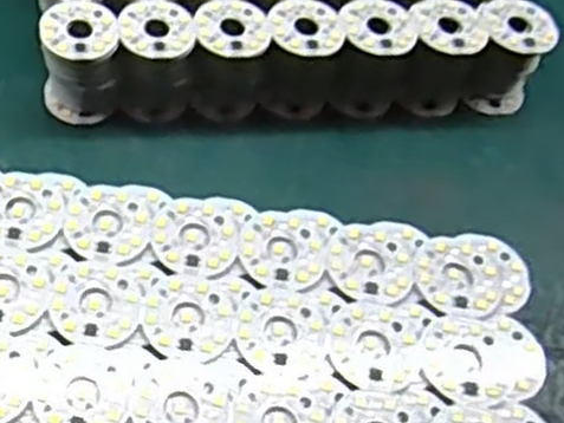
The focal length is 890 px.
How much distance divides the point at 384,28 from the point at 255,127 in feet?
0.216

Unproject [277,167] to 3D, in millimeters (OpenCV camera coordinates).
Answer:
(-4, -19, 372)

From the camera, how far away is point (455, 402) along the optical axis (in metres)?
0.303

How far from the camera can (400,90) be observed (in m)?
0.404

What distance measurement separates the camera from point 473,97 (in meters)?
0.419

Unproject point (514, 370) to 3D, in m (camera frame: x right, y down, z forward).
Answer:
(0.073, 0.051, 0.316)

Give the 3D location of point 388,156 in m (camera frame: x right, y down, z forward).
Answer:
(0.042, -0.024, 0.390)

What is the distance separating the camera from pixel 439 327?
0.317 m

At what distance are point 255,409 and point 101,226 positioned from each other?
80 millimetres

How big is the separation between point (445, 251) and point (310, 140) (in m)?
0.082

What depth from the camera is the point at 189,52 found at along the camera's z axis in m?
0.346

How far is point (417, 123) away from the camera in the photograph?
1.339 ft

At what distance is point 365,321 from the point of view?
0.310m

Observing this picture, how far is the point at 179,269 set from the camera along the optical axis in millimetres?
302

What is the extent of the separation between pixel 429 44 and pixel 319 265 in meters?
0.116

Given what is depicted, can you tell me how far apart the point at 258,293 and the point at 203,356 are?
3.0 cm

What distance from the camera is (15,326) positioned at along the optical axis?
0.903ft

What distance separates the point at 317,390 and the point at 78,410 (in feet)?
0.250
